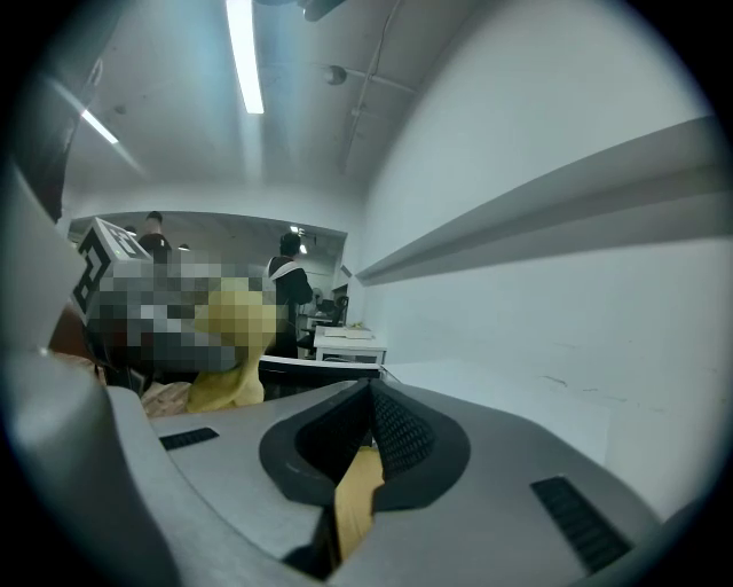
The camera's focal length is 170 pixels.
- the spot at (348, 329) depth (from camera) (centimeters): 186
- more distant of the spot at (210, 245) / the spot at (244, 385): spot at (210, 245)
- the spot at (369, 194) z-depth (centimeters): 237
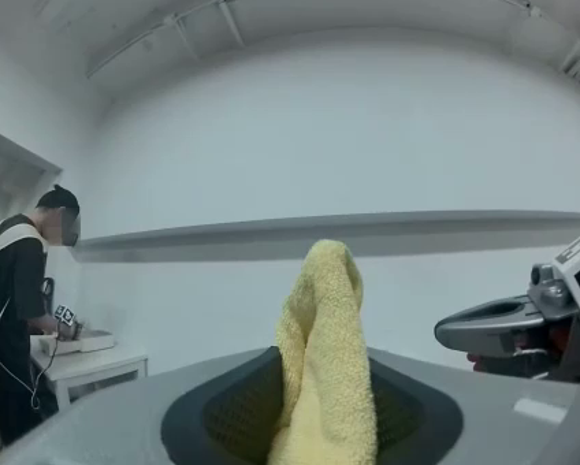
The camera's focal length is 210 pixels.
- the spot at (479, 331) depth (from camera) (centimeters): 12
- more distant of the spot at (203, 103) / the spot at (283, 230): spot at (203, 103)
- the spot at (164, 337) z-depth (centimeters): 105
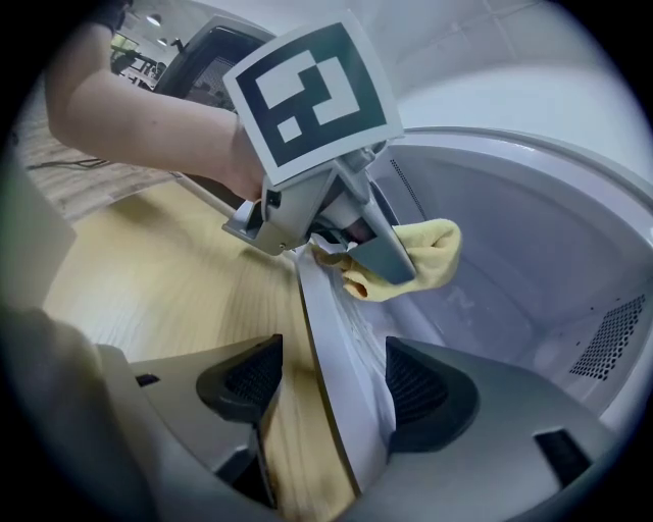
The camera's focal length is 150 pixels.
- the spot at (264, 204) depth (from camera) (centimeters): 10
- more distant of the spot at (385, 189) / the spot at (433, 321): spot at (433, 321)
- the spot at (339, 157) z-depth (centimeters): 8
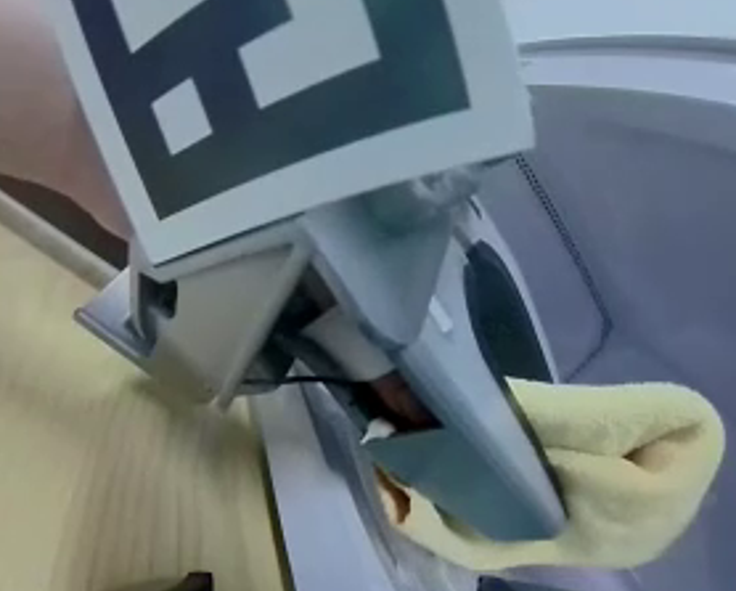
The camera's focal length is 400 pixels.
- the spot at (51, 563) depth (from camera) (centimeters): 7
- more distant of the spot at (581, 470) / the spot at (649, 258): spot at (649, 258)
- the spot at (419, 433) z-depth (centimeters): 10
